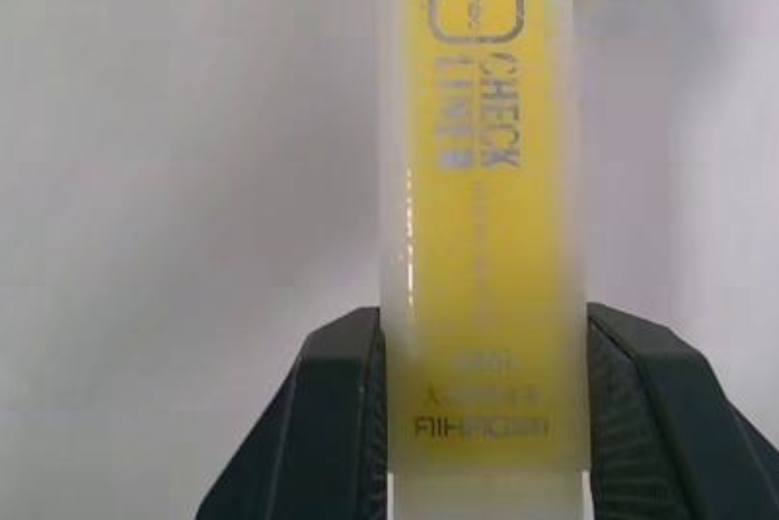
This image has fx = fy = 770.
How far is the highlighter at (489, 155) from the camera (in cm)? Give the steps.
True size ≈ 2.3 cm
Opposite edges: (381, 159), (576, 152)
Apparent size = √((576 − 381)² + (159 − 152)²) = 195 px
Distance from the camera = focal length × true size ÷ apparent size = 770 × 2.3 ÷ 195 = 9.1 cm
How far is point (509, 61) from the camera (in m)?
0.092
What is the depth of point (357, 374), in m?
0.075
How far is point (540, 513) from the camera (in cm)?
8.7
